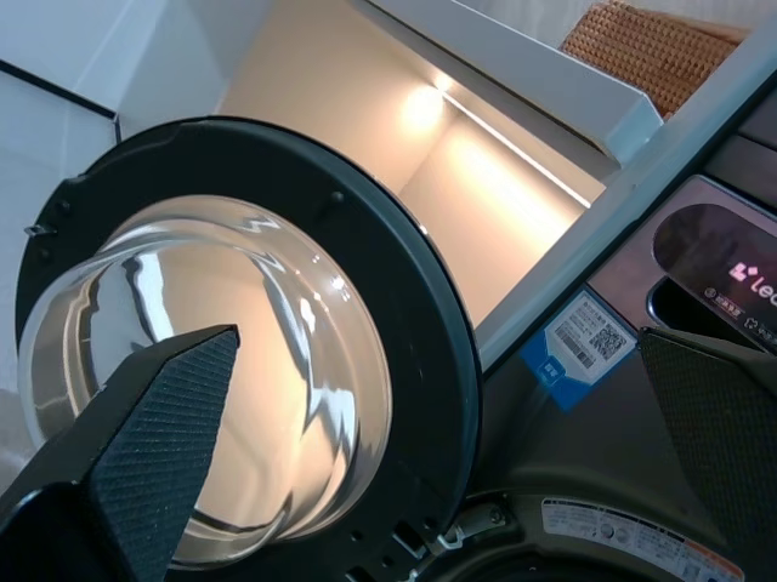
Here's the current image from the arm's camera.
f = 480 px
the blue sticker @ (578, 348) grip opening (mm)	71
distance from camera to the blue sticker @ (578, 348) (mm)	350
